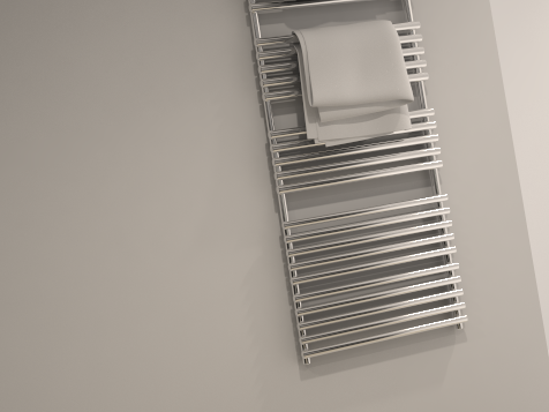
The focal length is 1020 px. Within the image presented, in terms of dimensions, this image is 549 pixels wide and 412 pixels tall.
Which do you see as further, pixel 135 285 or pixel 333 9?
pixel 333 9

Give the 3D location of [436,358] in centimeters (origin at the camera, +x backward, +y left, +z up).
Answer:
(-276, -42, -40)

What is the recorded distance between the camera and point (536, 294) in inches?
113

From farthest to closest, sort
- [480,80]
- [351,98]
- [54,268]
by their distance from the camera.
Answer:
[480,80] → [351,98] → [54,268]

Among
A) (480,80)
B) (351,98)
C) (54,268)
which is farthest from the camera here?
(480,80)

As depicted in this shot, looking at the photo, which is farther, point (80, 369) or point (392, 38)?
point (392, 38)

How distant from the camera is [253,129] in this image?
2.58 metres

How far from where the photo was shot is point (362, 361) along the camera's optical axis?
8.82ft

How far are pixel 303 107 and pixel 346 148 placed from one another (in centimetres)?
16

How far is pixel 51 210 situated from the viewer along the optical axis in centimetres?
240

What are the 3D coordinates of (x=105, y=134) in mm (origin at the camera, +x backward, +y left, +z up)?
(-2443, 406, 171)

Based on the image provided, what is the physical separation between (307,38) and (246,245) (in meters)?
0.54

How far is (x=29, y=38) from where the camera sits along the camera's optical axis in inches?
93.6

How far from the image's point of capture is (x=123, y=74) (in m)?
2.46

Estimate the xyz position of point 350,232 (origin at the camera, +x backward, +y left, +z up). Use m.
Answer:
(-2.68, -0.19, -0.07)

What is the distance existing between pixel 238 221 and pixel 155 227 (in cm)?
21

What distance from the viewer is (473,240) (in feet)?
9.22

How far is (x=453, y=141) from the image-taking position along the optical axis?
279 centimetres

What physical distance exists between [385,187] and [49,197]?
0.88 m

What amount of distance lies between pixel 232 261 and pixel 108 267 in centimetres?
31

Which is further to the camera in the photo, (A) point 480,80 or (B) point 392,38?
(A) point 480,80

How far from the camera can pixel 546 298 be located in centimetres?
508

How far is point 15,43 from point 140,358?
80 centimetres
